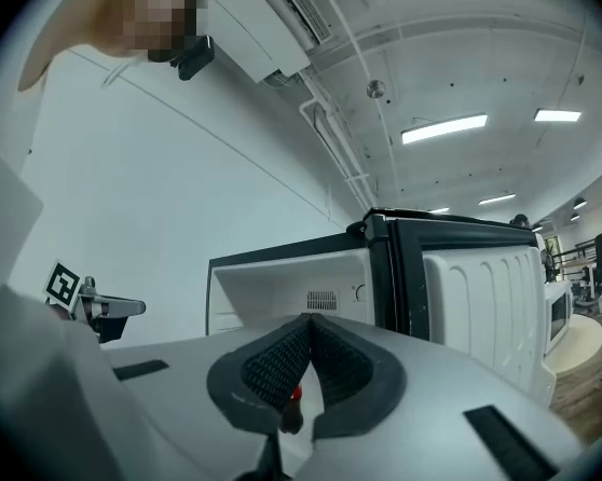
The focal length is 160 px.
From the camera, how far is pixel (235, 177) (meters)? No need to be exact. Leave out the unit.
1.1
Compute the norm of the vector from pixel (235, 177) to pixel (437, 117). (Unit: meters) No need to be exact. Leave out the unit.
3.3
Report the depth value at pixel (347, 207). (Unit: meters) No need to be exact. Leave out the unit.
3.4
